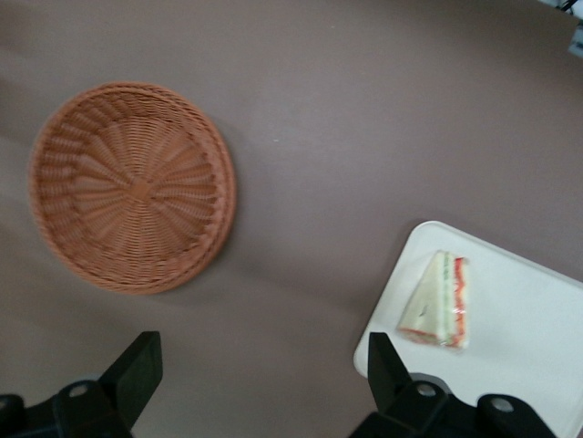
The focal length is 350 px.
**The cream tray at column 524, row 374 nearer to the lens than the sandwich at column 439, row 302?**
no

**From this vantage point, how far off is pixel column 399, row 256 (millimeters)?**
539

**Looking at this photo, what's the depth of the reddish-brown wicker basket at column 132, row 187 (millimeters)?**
529

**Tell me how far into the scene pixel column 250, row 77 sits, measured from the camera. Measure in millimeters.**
521

